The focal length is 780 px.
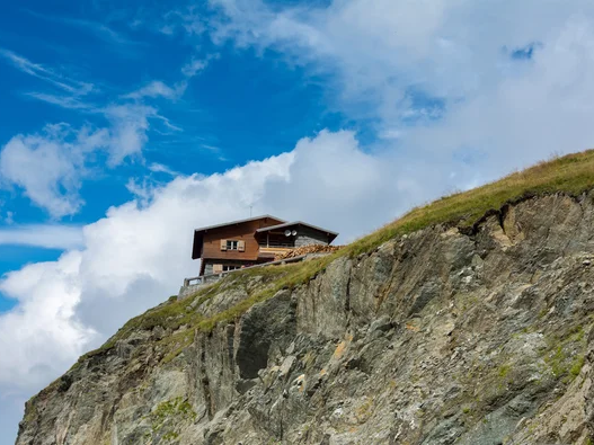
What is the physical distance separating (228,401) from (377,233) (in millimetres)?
12158

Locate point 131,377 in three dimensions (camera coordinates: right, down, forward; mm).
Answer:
(-11231, 10549, 53260)

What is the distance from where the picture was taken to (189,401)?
45.4 m

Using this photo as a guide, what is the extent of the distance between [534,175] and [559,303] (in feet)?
52.2

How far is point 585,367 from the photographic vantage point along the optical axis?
21.2 meters

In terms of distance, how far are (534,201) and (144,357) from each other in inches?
1234

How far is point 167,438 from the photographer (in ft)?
144

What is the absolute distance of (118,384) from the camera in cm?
5346

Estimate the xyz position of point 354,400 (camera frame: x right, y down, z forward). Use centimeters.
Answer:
(234, 726, 3182)

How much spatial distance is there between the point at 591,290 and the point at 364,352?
36.0ft

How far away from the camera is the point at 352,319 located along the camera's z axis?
37611 millimetres

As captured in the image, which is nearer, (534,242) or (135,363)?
(534,242)

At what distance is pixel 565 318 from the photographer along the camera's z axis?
83.1 ft

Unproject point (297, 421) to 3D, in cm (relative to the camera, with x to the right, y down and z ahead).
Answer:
(0, 868, 3404)

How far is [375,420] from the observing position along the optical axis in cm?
2918

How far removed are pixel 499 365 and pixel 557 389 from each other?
121 inches

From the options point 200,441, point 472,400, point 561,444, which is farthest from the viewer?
point 200,441

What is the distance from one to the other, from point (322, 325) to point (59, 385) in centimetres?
2894

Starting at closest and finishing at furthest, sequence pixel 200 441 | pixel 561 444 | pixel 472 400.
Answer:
1. pixel 561 444
2. pixel 472 400
3. pixel 200 441

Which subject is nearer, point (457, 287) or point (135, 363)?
point (457, 287)

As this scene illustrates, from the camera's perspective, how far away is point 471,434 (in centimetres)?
2415

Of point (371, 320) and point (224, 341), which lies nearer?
point (371, 320)

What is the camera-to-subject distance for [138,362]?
179ft
